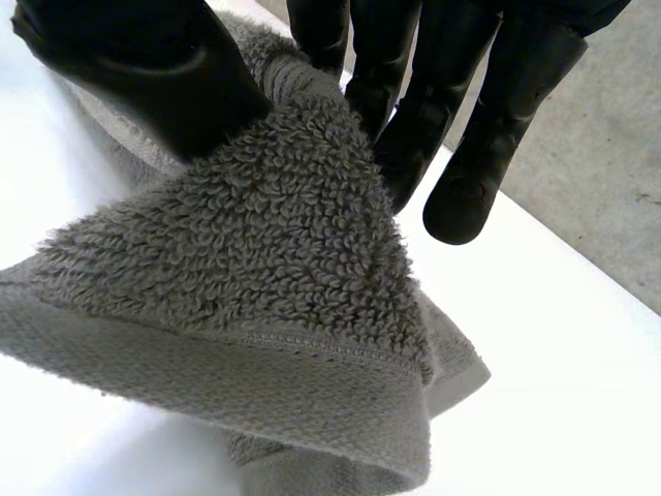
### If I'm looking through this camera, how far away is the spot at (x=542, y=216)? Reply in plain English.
Approximately 60.5cm.

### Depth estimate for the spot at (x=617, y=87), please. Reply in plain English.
About 51.3cm from the camera.

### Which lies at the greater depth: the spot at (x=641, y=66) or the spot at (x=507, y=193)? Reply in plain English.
Looks like the spot at (x=507, y=193).

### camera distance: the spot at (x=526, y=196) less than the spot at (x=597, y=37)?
No

